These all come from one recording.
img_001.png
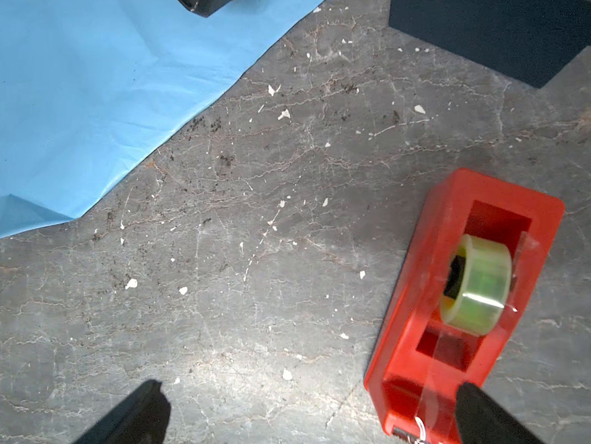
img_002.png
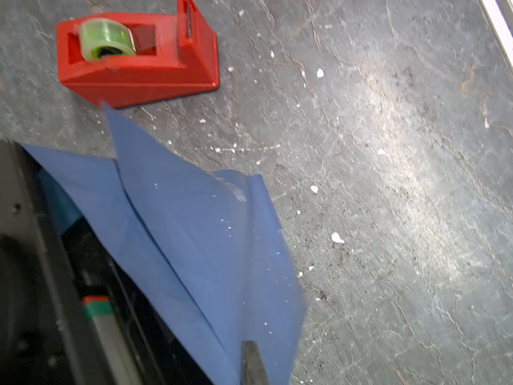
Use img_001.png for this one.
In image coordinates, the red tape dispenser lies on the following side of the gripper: right.
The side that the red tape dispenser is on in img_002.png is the left.
